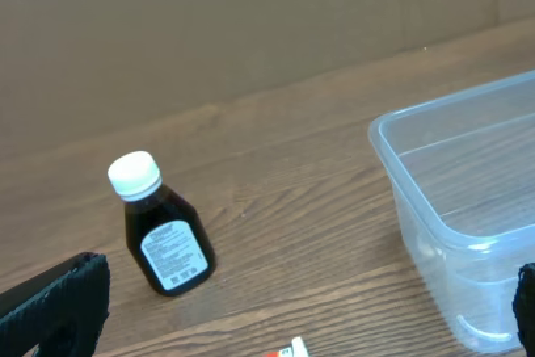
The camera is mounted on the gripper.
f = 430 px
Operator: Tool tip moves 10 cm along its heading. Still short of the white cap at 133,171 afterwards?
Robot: Yes.
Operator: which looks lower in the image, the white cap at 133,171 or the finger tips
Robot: The finger tips.
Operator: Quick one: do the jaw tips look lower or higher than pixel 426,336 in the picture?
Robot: Higher.
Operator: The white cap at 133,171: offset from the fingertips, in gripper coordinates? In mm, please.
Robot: Left: 116 mm, down: 75 mm, forward: 164 mm.
